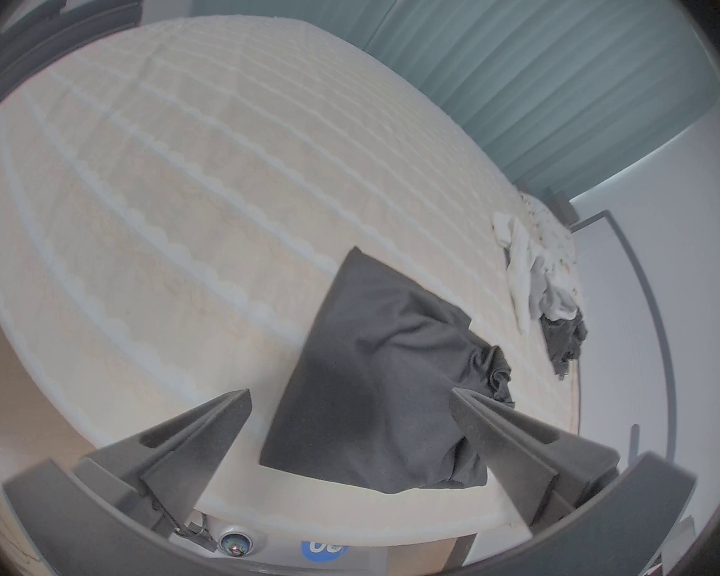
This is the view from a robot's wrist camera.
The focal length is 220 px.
Tell which is farther away: point (235,124) or point (180,209).
Answer: Point (235,124).
Tell which is farther away: point (222,151) or point (294,469).
Answer: Point (222,151).
Tell which is farther away: point (314,277) or point (524,171).
Answer: Point (524,171).
Guess how far point (189,256) is from the lens. No need to be exact.
Answer: 14 cm.
Measure the straight-line distance from point (314,277) to point (235,124). No need to be exact.
Answer: 23 cm.
In three-dimensional space, how far apart are point (294,469) and point (180,209)? No need to be exact.
Answer: 24 cm.
